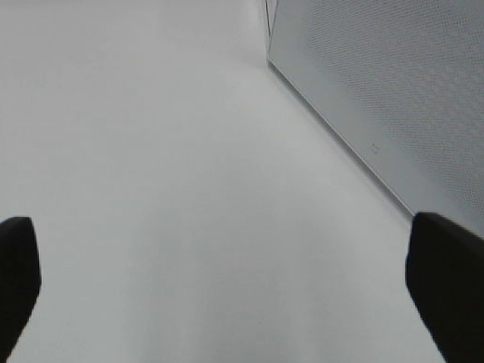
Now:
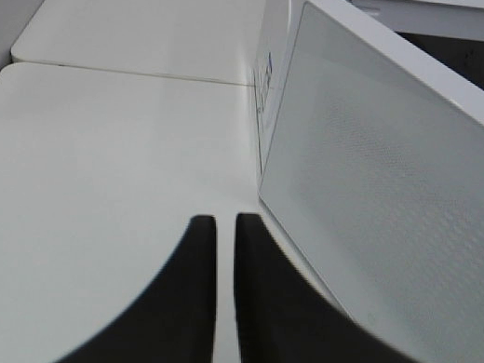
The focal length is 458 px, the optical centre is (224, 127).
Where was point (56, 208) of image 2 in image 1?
[72, 76]
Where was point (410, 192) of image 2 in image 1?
[413, 11]
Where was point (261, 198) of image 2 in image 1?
[270, 61]
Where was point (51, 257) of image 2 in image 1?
[72, 116]
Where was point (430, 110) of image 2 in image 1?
out of view
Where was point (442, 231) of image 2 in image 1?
[443, 43]
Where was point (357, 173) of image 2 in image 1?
[362, 7]
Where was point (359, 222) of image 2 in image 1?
[364, 59]
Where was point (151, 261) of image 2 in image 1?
[166, 118]
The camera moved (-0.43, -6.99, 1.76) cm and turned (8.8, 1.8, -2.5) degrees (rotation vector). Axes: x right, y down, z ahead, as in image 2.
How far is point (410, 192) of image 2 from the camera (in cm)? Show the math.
In image 1: (413, 11)
Lens distortion: small
With the camera's turn undone = (413, 11) rotated by (-8.8, -1.8, 2.5) degrees = (395, 92)
Shift in y = 92 - 192 = -100 px
Pixels from centre = 92 - 127 = -35 px
Depth = (focal length * move down - pixels from centre * move ahead) / shift = (458 * (-6.99) - (-35) * 1.76) / (-100) = (-3201.42 - (-61.6)) / (-100) = -3139.82 / (-100) = 31.4 cm
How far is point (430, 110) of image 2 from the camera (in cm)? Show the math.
In image 1: out of view, so can't triangulate
Depth ~ 29.2 cm
